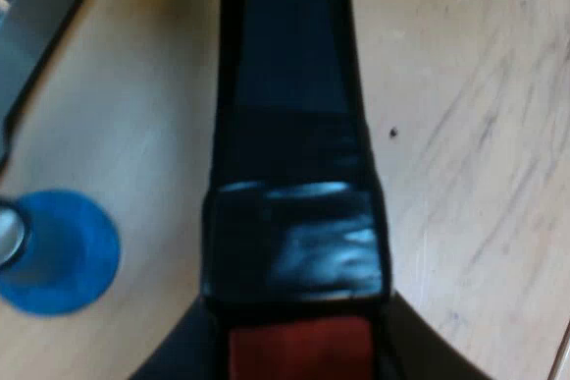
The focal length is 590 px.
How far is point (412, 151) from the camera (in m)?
0.264
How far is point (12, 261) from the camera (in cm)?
17.8
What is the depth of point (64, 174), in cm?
25.3
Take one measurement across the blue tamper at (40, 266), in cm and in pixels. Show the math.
True span ~ 4.8 cm
Opposite edges: (29, 194), (48, 314)
Span in the image = sqrt((48 - 29)**2 + (314 - 194)**2) = 121 px
